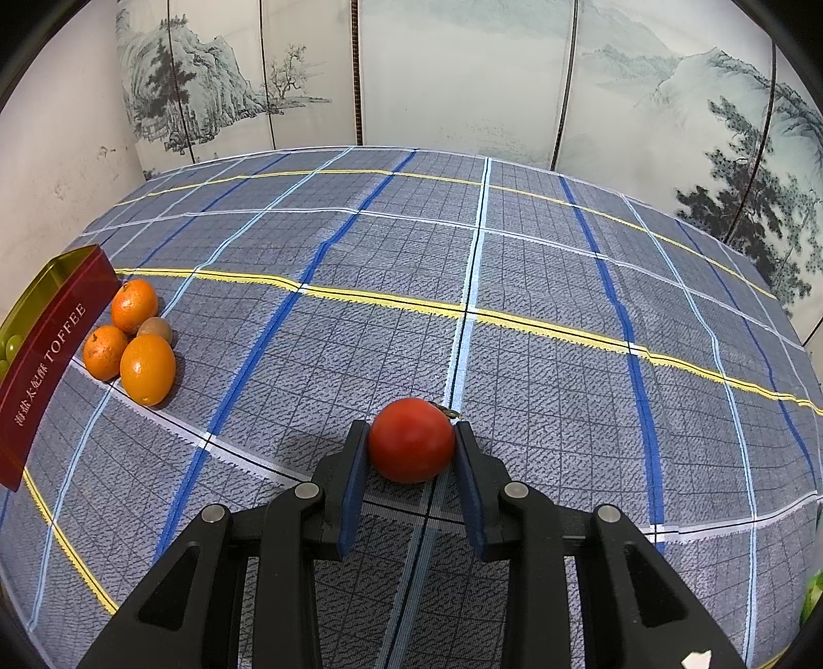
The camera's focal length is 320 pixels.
Viewing this photo upside down, on which side of the small brown nut-like fruit at (155, 326) does the red tomato at (410, 435) appear: right or left? Left.
If the arm slides the red tomato at (410, 435) to the left in the image, does that move it toward or away from the small brown nut-like fruit at (155, 326)? Toward.
